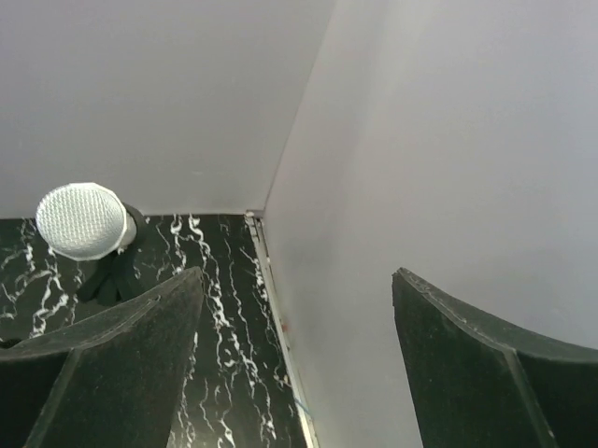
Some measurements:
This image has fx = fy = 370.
Measured from the camera, pixel (328,330) is 22.9 inches away.
Seen from the camera, of pixel (558,280) and pixel (49,135) the further one is pixel (49,135).
A straight line from pixel (274,388) to pixel (49,135) would be 22.0 inches long.
From the lens, pixel (444,336) is about 3.7 inches away.
The estimated depth of pixel (293,287) from the camera is 27.8 inches.
The scene depth at pixel (240,101) is 25.2 inches.
